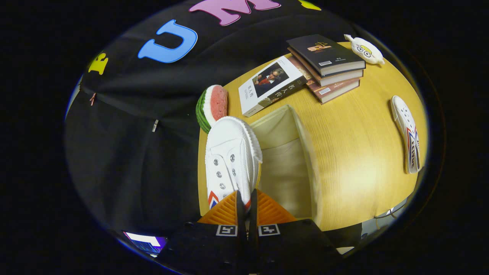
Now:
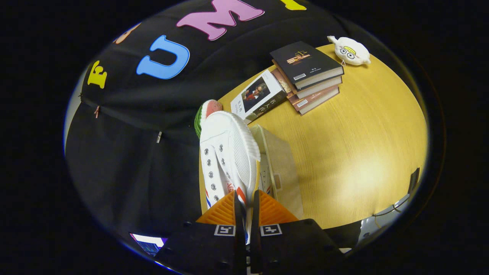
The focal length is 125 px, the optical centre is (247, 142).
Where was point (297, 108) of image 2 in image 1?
[318, 96]
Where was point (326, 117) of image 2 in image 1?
[348, 108]
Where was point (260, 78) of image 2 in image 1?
[276, 64]
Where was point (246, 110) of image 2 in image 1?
[258, 95]
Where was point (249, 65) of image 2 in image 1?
[259, 54]
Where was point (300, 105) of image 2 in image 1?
[323, 92]
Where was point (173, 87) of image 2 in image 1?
[175, 71]
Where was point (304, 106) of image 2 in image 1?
[327, 94]
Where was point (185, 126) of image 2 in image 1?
[185, 115]
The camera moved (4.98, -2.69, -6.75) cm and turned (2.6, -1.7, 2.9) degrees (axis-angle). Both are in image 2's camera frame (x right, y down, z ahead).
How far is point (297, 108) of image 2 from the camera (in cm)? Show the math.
Same point in image 1: (318, 96)
Lens distortion: too large to triangulate
Depth ≈ 35.8 cm
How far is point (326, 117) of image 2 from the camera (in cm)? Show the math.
Same point in image 1: (348, 108)
Lens distortion: too large to triangulate
Depth ≈ 32.8 cm
